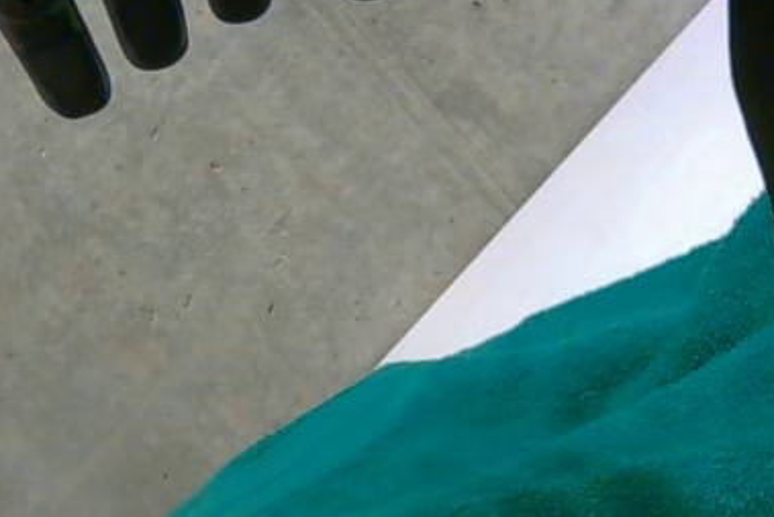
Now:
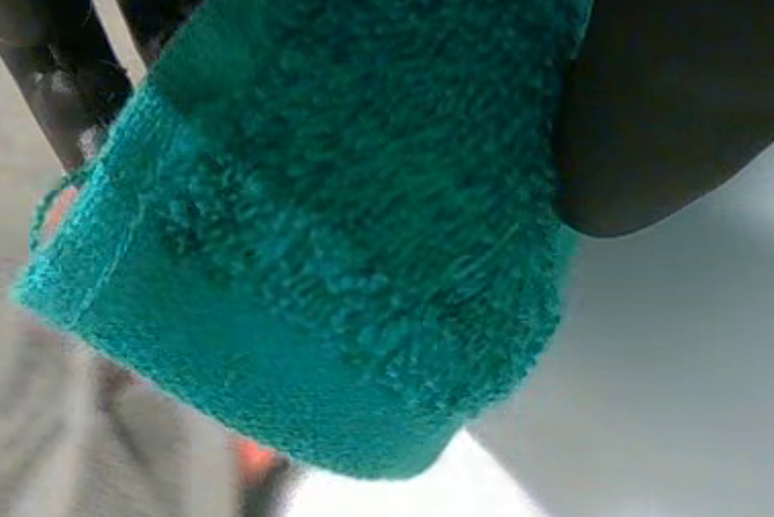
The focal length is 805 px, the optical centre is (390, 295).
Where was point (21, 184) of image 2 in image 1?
[180, 397]
